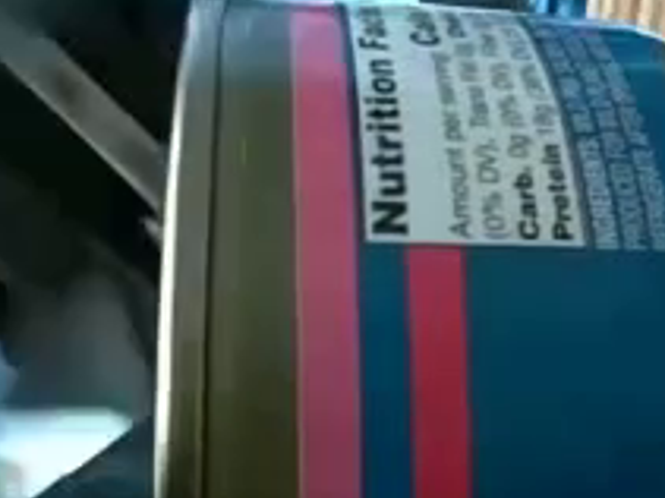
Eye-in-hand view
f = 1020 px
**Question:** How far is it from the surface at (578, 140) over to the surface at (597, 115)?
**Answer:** 0.4 cm

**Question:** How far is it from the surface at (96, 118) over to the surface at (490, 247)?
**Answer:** 14.4 cm

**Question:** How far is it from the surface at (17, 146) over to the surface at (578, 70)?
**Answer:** 15.2 cm

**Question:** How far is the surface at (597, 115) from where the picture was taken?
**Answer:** 8.5 cm

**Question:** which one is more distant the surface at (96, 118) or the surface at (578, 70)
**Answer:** the surface at (96, 118)

